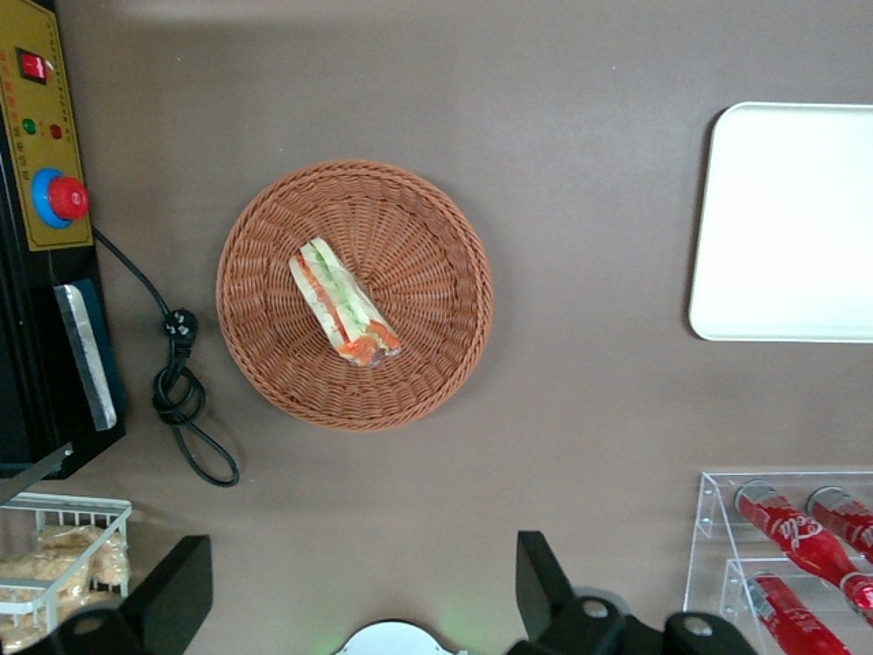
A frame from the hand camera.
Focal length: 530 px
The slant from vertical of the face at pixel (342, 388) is 50°.
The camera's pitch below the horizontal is 79°.
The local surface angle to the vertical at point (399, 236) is 88°.
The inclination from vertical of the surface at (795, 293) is 90°.
